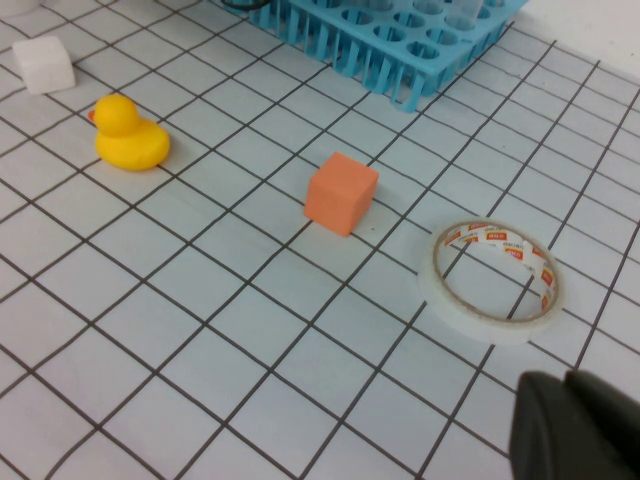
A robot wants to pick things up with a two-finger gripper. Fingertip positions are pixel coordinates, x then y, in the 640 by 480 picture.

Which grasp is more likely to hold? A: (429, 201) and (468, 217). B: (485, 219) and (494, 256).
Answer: B

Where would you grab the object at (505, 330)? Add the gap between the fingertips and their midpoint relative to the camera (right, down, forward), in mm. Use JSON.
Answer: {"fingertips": [[414, 236], [455, 261]], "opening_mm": 33, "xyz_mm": [86, 1, 423]}

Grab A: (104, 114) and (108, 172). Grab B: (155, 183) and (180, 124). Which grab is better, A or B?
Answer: A

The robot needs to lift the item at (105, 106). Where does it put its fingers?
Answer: [[104, 166], [140, 110]]

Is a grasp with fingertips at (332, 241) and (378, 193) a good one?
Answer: Yes

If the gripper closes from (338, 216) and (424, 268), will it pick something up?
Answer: No

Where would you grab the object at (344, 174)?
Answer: [[303, 186], [373, 225]]

